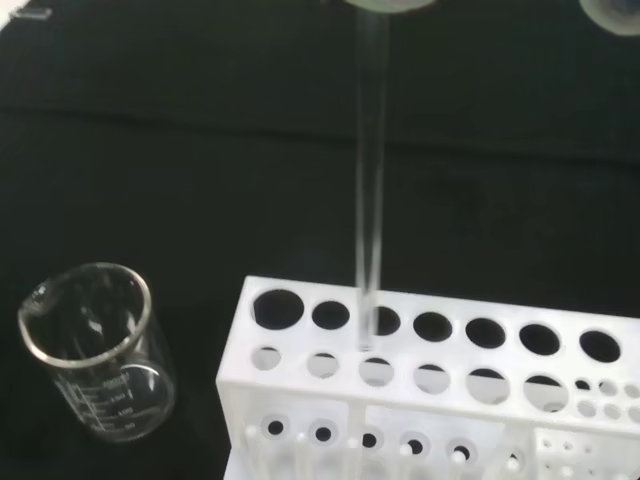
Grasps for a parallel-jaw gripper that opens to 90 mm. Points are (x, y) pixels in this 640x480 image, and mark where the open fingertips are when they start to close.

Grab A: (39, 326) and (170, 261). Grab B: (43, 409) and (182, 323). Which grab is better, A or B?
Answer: B

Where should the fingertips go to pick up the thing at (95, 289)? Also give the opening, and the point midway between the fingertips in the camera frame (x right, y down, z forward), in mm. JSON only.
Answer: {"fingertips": [[20, 375], [172, 304]], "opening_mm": 89, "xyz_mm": [-129, 57, 355]}

